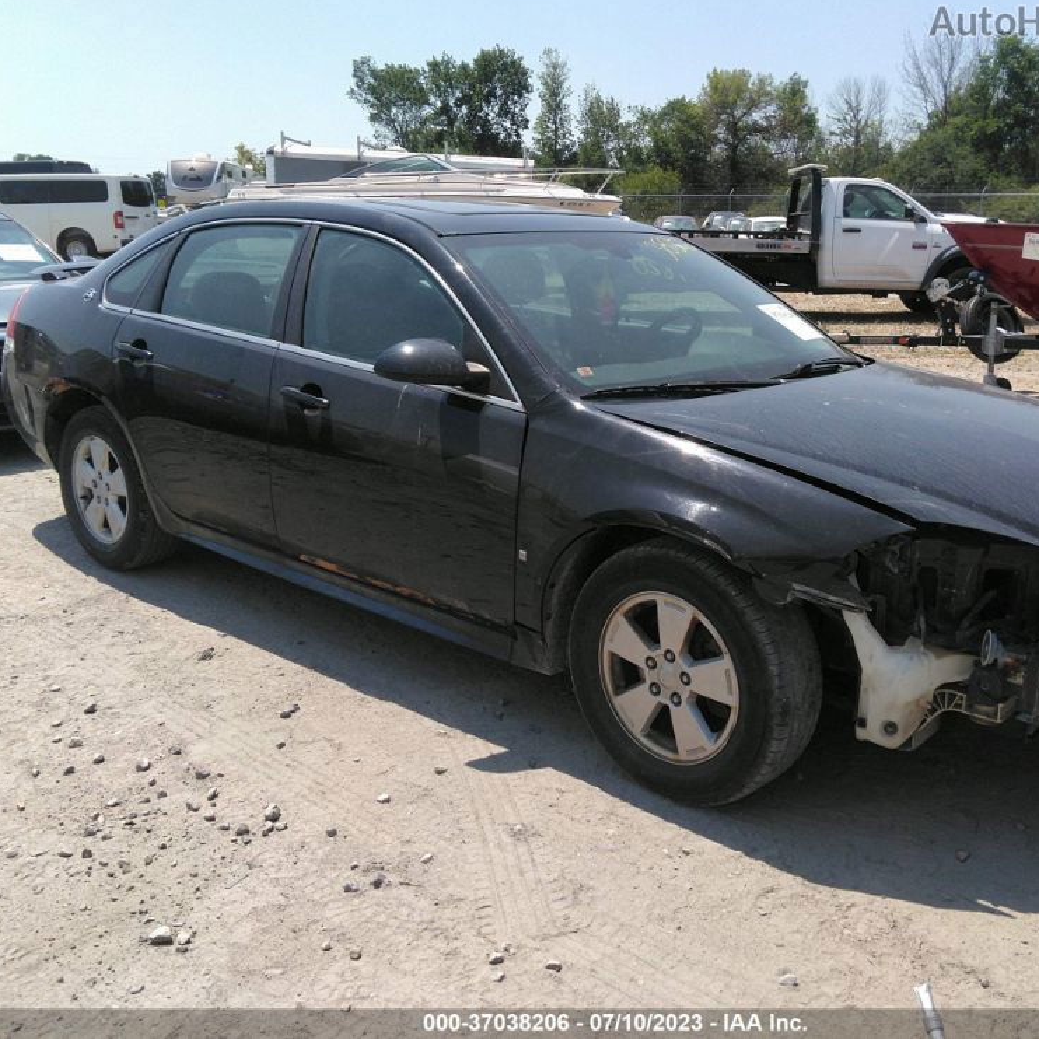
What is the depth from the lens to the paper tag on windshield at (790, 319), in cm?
451.2
